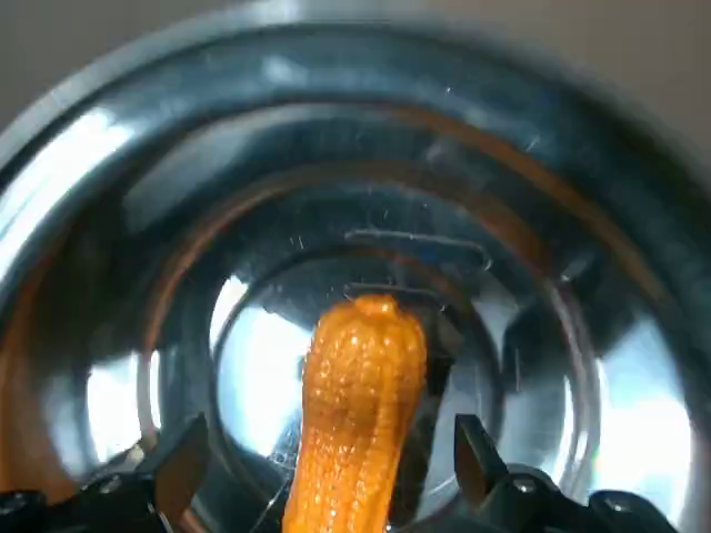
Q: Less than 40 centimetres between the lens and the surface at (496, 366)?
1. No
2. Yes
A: 2.
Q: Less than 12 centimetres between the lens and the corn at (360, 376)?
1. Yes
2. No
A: 2.
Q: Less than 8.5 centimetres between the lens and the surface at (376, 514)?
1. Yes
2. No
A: 2.
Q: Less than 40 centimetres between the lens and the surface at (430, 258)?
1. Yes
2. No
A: 1.
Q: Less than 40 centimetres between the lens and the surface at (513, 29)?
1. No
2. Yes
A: 2.
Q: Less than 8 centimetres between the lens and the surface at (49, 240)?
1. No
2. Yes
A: 1.
